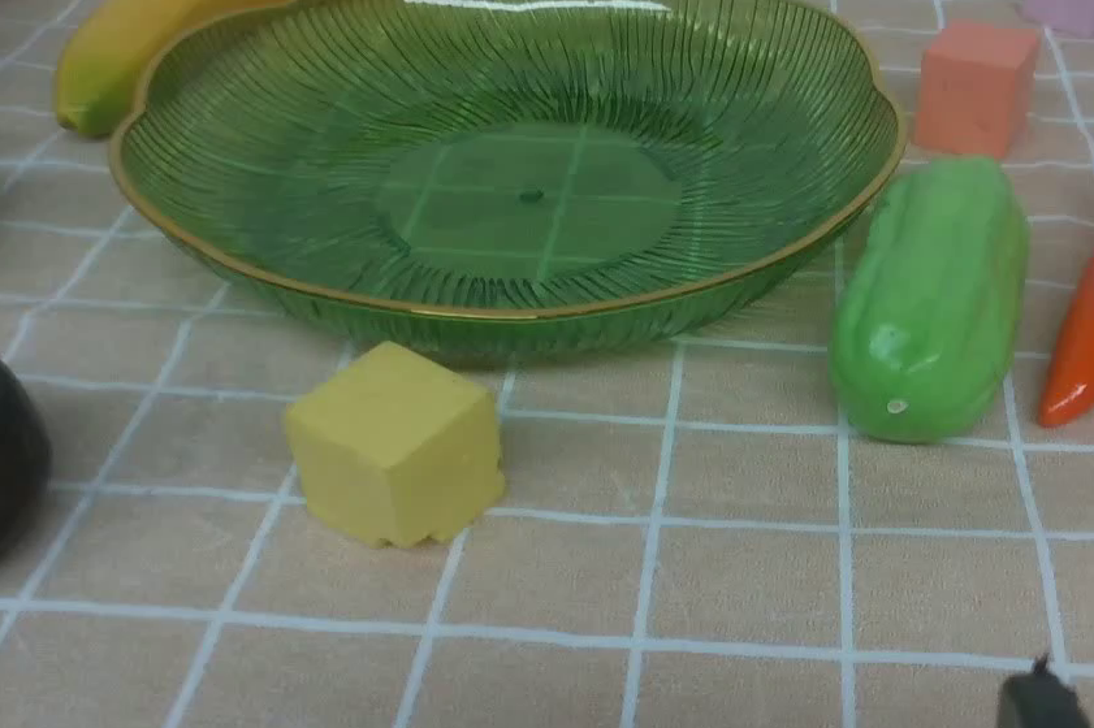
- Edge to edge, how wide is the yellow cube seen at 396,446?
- 4.8 cm.
